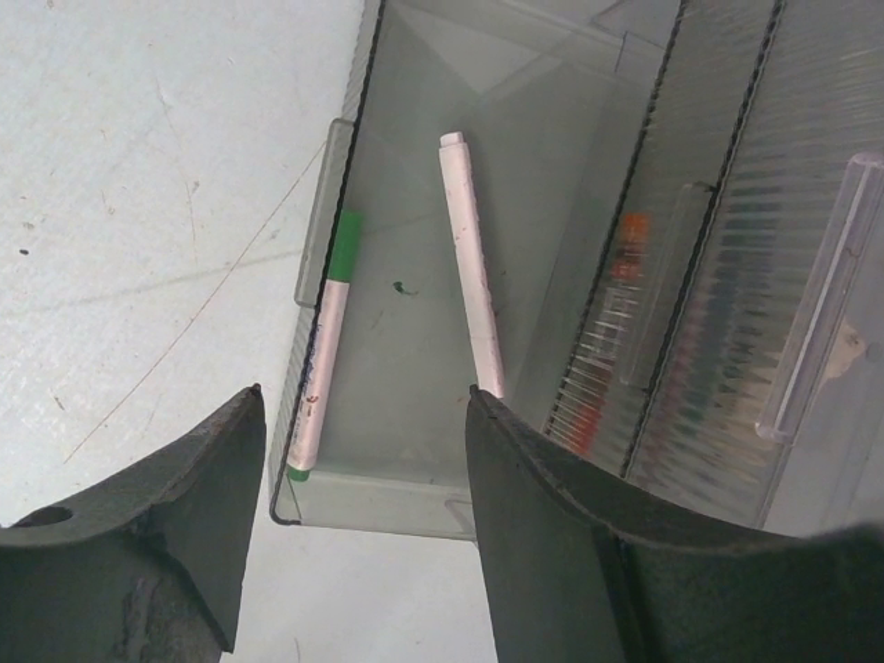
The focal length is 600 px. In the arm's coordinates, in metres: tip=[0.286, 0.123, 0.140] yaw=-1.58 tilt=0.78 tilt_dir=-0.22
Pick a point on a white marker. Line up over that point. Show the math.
White marker: at (453, 148)
Going straight down, the gripper lands at: (312, 336)
Offset right in the picture ~ 0.063 m
Offset up in the picture ~ 0.082 m
Picture right, in the arm's axes = (cos(yaw), sin(yaw)) = (cos(-1.58), sin(-1.58)) = (-0.009, -1.000)
Picture up, in the arm's axes = (-sin(yaw), cos(yaw)) = (1.000, -0.009)
Move = offset right * picture right + offset up * picture up = 0.063 * (-0.009, -1.000) + 0.082 * (1.000, -0.009) = (0.081, -0.064) m
Goal = tip + move = (0.286, 0.123) + (0.081, -0.064) = (0.367, 0.059) m
Length of the move = sqrt(0.081**2 + (-0.064)**2) = 0.103 m
Lined up already (within 0.02 m)? 0.103 >= 0.02, so no
